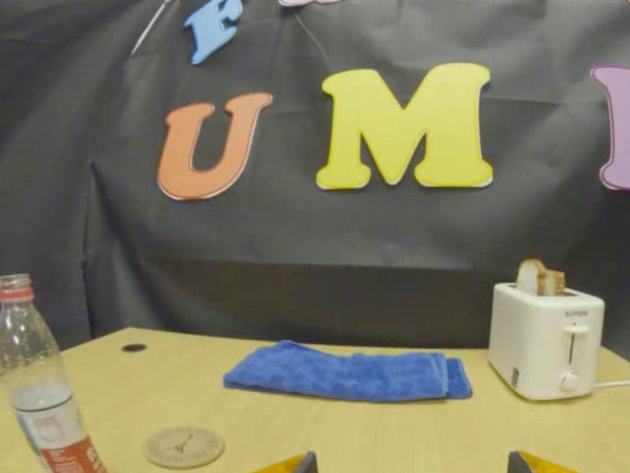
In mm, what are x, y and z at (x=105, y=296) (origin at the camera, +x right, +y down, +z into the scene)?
(-577, 141, 947)

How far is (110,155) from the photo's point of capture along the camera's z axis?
0.986 meters

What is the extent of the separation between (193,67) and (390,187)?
0.740 metres

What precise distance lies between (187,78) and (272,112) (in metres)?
0.366

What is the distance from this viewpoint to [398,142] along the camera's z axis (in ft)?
2.498

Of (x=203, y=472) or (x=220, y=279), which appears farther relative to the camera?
(x=220, y=279)

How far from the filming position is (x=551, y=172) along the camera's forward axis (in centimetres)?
62.2

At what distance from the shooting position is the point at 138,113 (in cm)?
102.1

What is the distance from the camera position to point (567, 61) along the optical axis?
61.7 centimetres

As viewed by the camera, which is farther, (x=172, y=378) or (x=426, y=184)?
(x=426, y=184)

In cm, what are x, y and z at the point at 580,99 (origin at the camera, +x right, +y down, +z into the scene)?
(47.9, -33.9, 60.2)

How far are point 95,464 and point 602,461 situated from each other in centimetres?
45.9

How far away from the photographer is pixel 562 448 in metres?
0.283

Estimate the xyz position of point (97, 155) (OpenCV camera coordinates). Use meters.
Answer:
(-0.638, -0.296, 0.989)

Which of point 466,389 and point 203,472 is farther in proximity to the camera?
point 466,389

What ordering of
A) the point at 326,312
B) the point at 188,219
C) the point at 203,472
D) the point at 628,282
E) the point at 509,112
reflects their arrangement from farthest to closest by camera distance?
the point at 188,219 → the point at 326,312 → the point at 509,112 → the point at 628,282 → the point at 203,472

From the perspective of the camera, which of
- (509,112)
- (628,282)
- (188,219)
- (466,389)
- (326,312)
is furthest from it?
(188,219)

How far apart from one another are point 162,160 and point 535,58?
35.76 inches

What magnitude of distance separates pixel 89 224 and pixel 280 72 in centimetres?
63.3

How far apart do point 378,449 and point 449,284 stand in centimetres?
43.8

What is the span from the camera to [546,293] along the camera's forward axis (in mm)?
488

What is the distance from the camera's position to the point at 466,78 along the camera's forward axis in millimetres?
709

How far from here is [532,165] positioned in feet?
2.103
